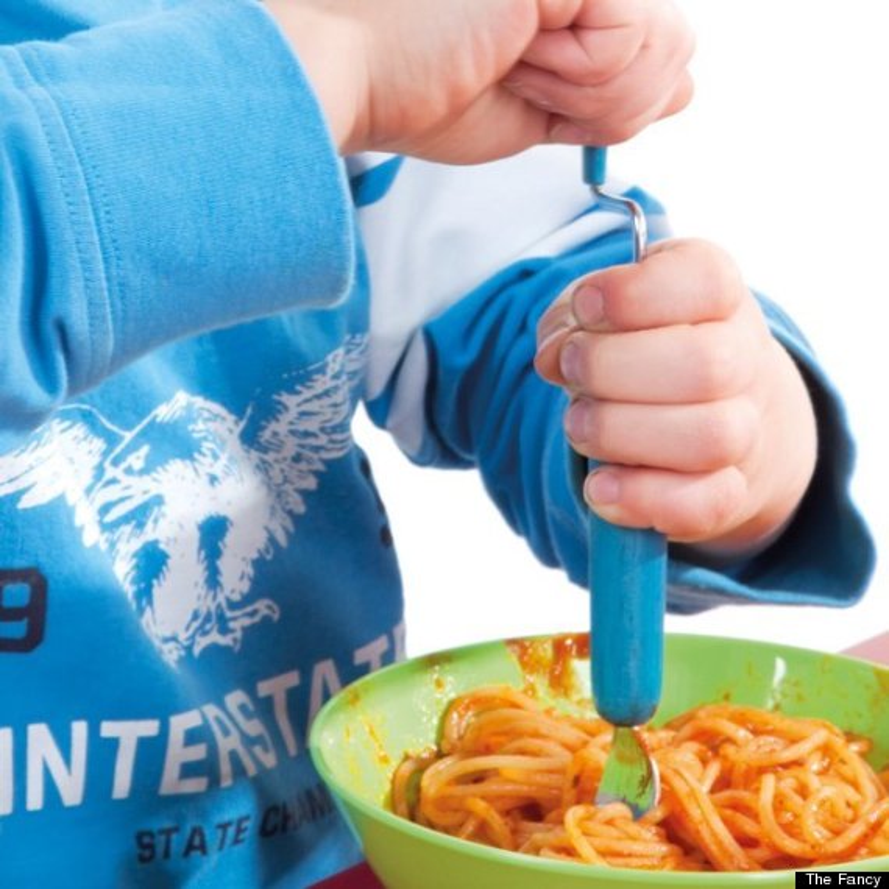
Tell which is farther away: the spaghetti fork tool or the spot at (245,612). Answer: spot at (245,612)
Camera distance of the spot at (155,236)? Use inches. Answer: 27.2
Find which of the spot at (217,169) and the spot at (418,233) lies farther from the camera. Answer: spot at (418,233)
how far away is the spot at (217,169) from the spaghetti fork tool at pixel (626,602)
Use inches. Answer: 6.4
